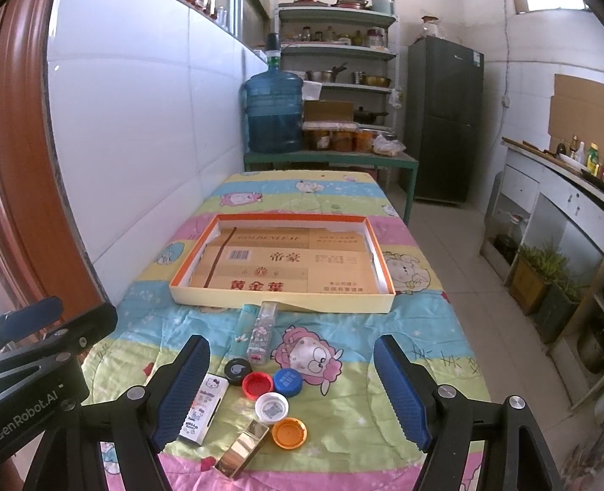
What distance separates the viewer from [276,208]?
61.5cm

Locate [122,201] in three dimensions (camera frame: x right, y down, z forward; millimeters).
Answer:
(-294, -79, 356)

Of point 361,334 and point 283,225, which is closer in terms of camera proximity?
point 361,334

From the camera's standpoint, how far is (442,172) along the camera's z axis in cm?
197.6

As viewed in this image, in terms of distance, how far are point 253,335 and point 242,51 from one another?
1240 mm

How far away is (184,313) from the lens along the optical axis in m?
0.315

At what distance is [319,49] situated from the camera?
174.9 centimetres

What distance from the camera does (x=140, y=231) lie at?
409 mm

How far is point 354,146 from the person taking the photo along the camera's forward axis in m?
1.182

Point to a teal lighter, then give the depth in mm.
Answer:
[242, 330], 289 mm

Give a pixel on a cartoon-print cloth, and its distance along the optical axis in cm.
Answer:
(364, 332), 29.9 cm

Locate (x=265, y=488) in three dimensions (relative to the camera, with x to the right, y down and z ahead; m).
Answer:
(-0.028, 0.199, 0.145)

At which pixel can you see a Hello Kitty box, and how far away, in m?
(203, 407), 0.202 m

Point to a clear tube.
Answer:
[262, 328]

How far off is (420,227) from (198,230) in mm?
1586

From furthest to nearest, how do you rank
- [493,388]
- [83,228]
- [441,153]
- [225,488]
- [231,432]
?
[441,153]
[493,388]
[83,228]
[231,432]
[225,488]

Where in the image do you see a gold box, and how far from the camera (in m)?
(242, 447), 0.166 m

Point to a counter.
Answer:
(575, 216)

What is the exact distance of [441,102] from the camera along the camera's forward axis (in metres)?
1.655

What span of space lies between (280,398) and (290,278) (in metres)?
0.196

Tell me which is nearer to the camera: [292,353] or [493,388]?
[292,353]

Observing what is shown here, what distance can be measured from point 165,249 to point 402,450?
494 mm

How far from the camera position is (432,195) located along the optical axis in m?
2.084
